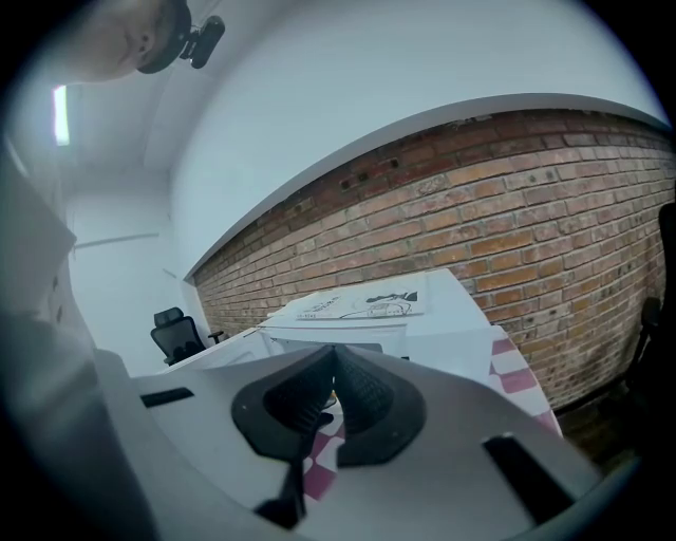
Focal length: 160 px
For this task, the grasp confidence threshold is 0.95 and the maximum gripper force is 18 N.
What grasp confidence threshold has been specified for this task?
The specified grasp confidence threshold is 0.95.

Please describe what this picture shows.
A fisheye view shows a gripper with dark, textured fingers in front of a white table with a pink-and-white checkered surface, beside a brick wall, with a black office chair in the background and part of a person's face at the upper left.

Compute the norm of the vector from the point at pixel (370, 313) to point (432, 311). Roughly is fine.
0.09 m

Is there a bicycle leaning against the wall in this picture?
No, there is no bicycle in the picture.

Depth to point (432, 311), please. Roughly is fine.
0.19 m

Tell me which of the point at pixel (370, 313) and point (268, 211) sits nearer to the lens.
the point at pixel (370, 313)

